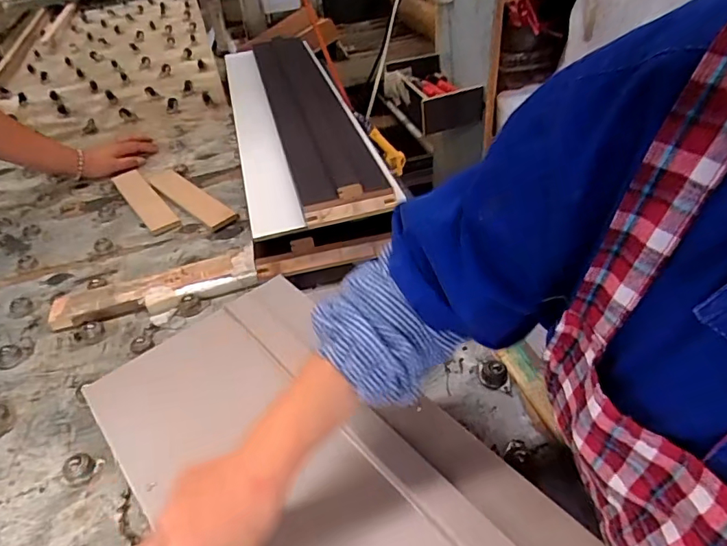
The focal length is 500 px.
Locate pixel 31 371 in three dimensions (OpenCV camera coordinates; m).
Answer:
(-0.409, 0.121, 0.615)

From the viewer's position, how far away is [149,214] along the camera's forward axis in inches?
33.54

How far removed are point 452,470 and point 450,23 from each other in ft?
3.047

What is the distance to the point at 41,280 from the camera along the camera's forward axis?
75.3 cm

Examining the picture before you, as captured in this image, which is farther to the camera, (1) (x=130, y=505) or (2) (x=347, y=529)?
(1) (x=130, y=505)

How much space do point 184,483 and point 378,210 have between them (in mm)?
415

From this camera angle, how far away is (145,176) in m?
0.964

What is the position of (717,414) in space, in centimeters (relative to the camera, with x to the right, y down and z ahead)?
(15.8, 6.3, 22.3)

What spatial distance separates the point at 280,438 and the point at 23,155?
869mm

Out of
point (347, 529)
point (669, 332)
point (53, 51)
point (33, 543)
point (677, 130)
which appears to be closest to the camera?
point (677, 130)

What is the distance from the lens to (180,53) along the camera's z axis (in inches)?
62.24

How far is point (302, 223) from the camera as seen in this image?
25.58 inches

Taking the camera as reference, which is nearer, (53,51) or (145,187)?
(145,187)

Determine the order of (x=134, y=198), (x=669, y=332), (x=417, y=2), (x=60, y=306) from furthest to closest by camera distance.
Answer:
(x=417, y=2), (x=134, y=198), (x=60, y=306), (x=669, y=332)

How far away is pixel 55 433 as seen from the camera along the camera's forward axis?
0.543 metres

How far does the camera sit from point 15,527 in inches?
18.45

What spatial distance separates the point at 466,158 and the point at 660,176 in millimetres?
1021

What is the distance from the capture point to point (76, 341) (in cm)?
64.5

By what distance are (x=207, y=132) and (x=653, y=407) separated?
106.1 cm

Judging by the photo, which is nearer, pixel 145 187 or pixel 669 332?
pixel 669 332

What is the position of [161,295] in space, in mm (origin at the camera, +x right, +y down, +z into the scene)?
(-275, 31, 678)

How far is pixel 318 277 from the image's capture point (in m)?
0.674

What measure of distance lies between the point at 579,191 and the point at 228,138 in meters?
0.944
